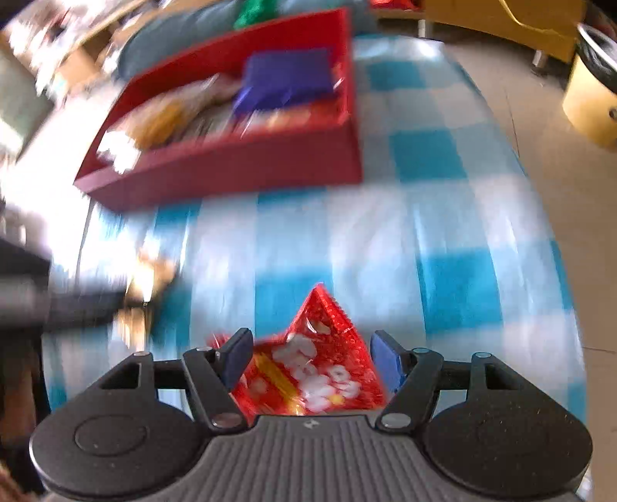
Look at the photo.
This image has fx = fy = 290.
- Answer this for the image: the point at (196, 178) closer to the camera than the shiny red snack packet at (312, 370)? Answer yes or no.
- No.
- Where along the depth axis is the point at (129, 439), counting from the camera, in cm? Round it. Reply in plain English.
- The point at (129, 439) appears at a camera distance of 4 cm.
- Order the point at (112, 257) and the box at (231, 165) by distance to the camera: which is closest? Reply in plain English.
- Out of the point at (112, 257) and the box at (231, 165), closest to the camera is the box at (231, 165).
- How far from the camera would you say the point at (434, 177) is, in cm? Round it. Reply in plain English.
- The depth of the point at (434, 177) is 19 cm.
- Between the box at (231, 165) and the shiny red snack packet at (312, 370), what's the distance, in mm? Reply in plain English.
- The shiny red snack packet at (312, 370) lies at a distance from the box at (231, 165) of about 141 mm.
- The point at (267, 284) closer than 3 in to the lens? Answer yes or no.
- No.
